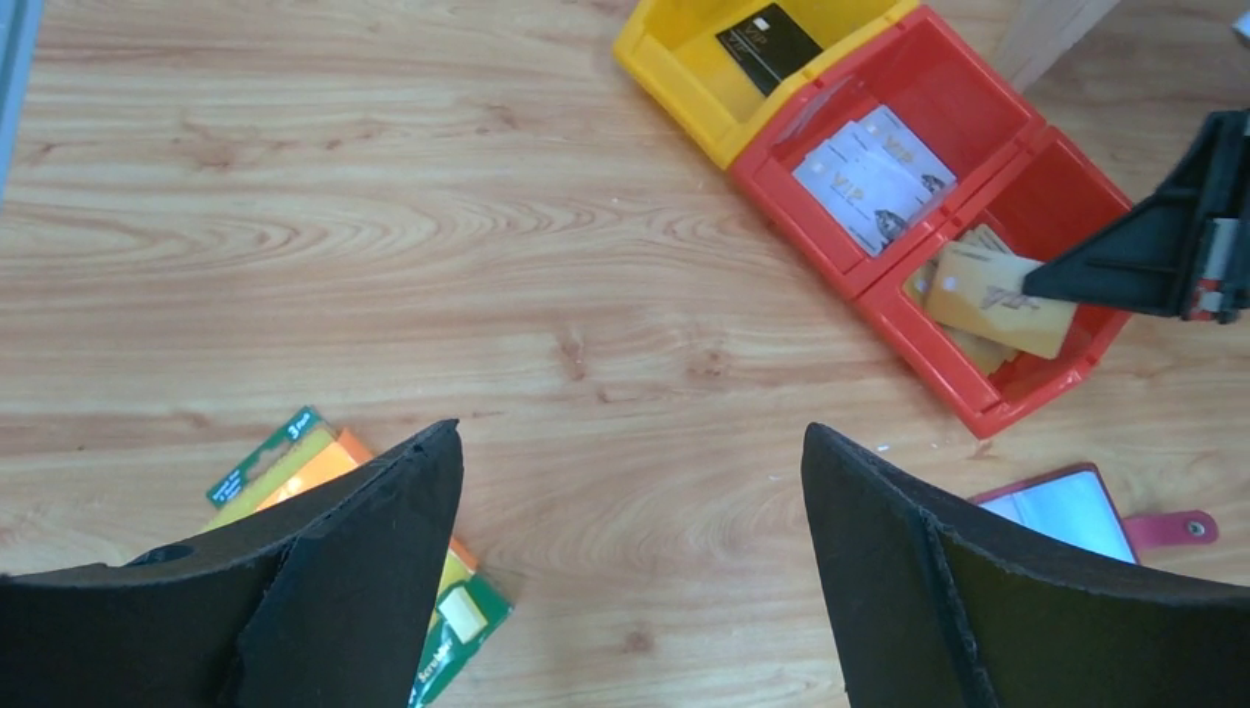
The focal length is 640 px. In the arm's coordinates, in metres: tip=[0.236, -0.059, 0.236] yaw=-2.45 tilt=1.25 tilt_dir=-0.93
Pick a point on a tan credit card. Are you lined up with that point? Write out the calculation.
Tan credit card: at (978, 303)
Going straight down, the gripper lands at: (566, 528)
Offset right in the picture: about 0.251 m
Offset up in the picture: about 0.142 m
Picture right, in the arm's axes = (cos(yaw), sin(yaw)) = (cos(-2.45), sin(-2.45)) = (-0.770, -0.638)
Picture up, in the arm's axes = (-sin(yaw), cos(yaw)) = (0.638, -0.770)
Move = offset right * picture right + offset up * picture up = 0.251 * (-0.770, -0.638) + 0.142 * (0.638, -0.770) = (-0.103, -0.269) m
Goal = tip + move = (0.236, -0.059) + (-0.103, -0.269) = (0.133, -0.328) m
Distance to move = sqrt((-0.103)^2 + (-0.269)^2) = 0.288 m
Lined up (within 0.02 m)? 0.288 >= 0.02, so no
